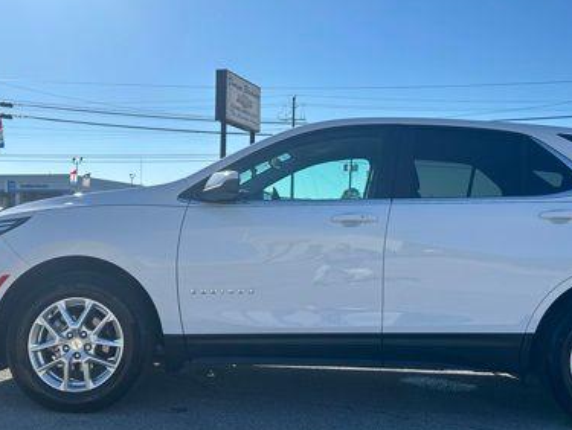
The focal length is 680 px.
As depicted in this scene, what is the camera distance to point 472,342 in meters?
4.08

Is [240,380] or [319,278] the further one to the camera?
[240,380]

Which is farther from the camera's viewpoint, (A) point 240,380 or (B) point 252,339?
(A) point 240,380

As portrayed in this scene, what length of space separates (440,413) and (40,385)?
256 cm

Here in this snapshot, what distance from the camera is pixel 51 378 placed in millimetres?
4411

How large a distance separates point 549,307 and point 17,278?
131 inches

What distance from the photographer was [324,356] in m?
4.21

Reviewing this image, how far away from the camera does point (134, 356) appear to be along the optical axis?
4321mm

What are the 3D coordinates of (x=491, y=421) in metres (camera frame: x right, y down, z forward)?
(1.33, 1.33, 4.29)

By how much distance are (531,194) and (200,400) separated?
8.60 ft

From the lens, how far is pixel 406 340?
4.11 metres

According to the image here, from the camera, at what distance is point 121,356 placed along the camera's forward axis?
4.32 meters

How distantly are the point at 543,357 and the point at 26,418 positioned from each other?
3214mm

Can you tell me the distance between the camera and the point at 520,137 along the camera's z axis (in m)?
4.38

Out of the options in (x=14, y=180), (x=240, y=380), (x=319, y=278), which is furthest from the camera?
(x=14, y=180)

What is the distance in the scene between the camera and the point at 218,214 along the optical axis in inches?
170

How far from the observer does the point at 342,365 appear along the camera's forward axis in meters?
4.25

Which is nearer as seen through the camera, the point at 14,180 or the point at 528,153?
the point at 528,153

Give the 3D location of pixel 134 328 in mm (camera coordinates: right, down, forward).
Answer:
(-929, 704, 4322)

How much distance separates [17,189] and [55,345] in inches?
3015

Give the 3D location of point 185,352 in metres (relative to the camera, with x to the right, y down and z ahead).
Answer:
(-0.62, 0.86, 4.33)

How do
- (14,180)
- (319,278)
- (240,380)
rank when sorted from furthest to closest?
(14,180)
(240,380)
(319,278)

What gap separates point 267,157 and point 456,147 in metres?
1.25
